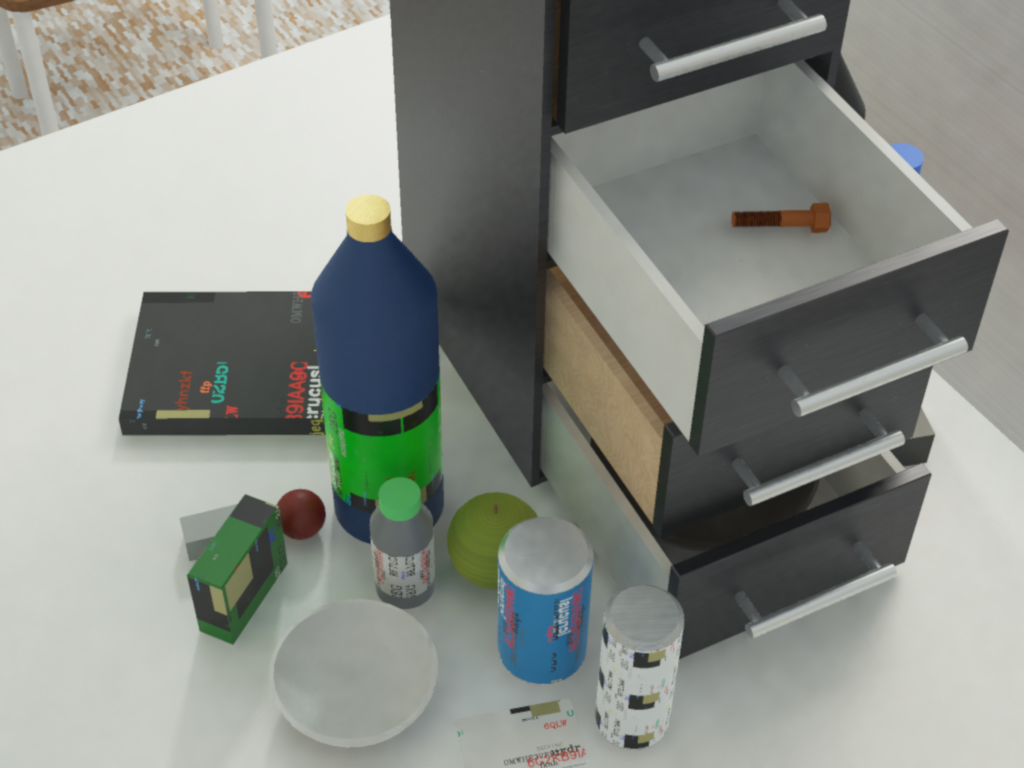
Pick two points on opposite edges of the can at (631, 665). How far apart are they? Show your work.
Physical size ≈ 5.1 cm
Endpoints: (600, 662), (676, 671)
Size in the image = sqrt((676 - 600)^2 + (671 - 662)^2) = 77 px
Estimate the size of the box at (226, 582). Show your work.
Physical size ≈ 10.7 cm
Endpoints: (198, 626), (278, 506)
Size in the image = sqrt((278 - 198)^2 + (626 - 506)^2) = 144 px
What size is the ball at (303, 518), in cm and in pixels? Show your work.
Physical size ≈ 3.9 cm
Endpoints: (296, 489), (308, 537)
Size in the image = sqrt((308 - 296)^2 + (537 - 489)^2) = 49 px
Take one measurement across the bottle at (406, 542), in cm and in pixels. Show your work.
Physical size ≈ 4.5 cm
Endpoints: (371, 544), (433, 541)
Size in the image = sqrt((433 - 371)^2 + (544 - 541)^2) = 62 px
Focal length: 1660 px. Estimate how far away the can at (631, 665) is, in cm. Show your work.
Distance = focal length * physical size / size in the image = 1660 * 5.1 / 77 = 109.9 cm
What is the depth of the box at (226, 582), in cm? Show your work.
Distance = focal length * physical size / size in the image = 1660 * 10.7 / 144 = 123.3 cm
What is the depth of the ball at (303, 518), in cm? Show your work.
Distance = focal length * physical size / size in the image = 1660 * 3.9 / 49 = 132.1 cm
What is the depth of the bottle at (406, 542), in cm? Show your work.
Distance = focal length * physical size / size in the image = 1660 * 4.5 / 62 = 120.5 cm
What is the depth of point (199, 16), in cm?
325.5
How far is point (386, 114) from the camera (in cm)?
166.1
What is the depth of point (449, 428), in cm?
138.1
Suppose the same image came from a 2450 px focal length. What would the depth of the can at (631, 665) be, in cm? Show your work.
Distance = focal length * physical size / size in the image = 2450 * 5.1 / 77 = 162.3 cm
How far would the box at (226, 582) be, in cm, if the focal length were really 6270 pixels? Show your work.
Distance = focal length * physical size / size in the image = 6270 * 10.7 / 144 = 465.9 cm
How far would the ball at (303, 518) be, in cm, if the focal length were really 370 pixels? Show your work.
Distance = focal length * physical size / size in the image = 370 * 3.9 / 49 = 29.4 cm
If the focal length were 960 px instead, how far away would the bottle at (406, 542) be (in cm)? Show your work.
Distance = focal length * physical size / size in the image = 960 * 4.5 / 62 = 69.7 cm
